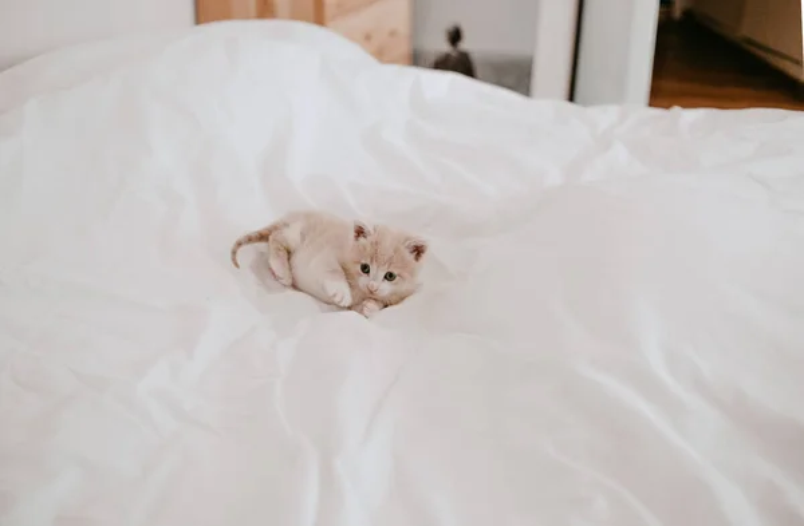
the kitten at (341, 260) range from camera = 1.22 m
measured depth of the spot at (484, 181) = 1.43 m
dist the spot at (584, 305) to the kitten at (341, 260) = 0.30 m
the spot at (445, 233) camera depth = 1.32 m
larger camera distance the spot at (432, 159) or the spot at (584, 305) = the spot at (432, 159)
the spot at (445, 233) → the spot at (484, 181) length = 0.14 m
